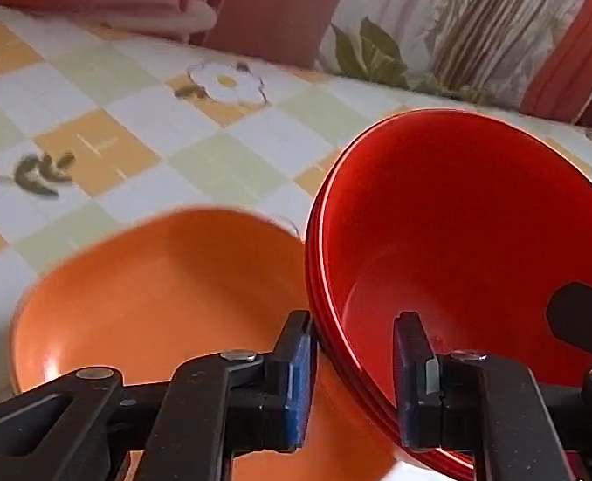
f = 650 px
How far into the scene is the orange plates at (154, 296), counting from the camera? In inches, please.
around 11.5 in
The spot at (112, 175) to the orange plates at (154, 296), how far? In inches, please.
around 4.0 in
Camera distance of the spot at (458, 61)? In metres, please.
around 0.711 m
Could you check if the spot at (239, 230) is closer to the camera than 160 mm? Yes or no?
no
